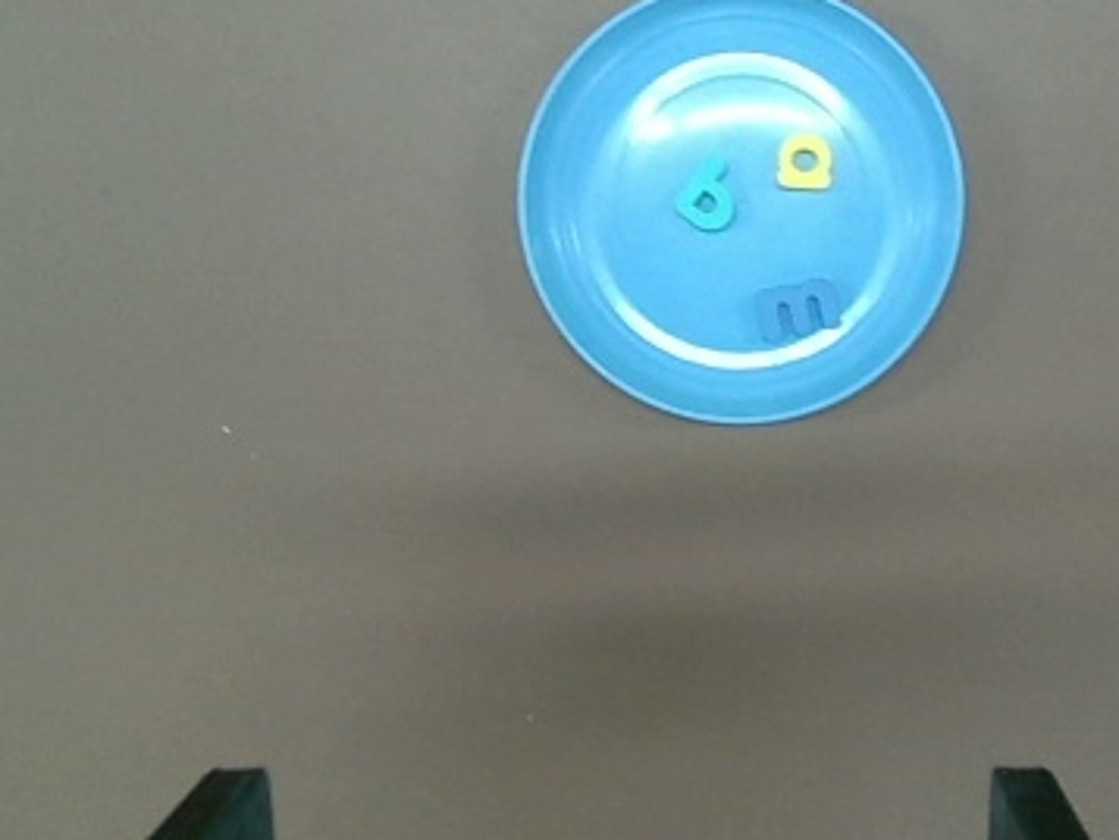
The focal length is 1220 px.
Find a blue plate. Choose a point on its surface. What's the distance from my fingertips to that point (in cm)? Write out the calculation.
Where the fingertips would meet: pixel (635, 796), depth ≈ 16.4 cm
Blue plate: pixel (609, 246), depth ≈ 56.3 cm
Forward = object depth - fingertip depth = 56.3 - 16.4 = 39.9 cm
Right of the fingertips ≈ -3.7 cm
Down from the fingertips ≈ -10.4 cm
Total distance = √(forward² + right² + down²) = √(39.9² + (-3.7)² + (-10.4)²) = 41.4 cm
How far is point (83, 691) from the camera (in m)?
0.60
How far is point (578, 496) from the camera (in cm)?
58.5
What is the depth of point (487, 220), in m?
0.57
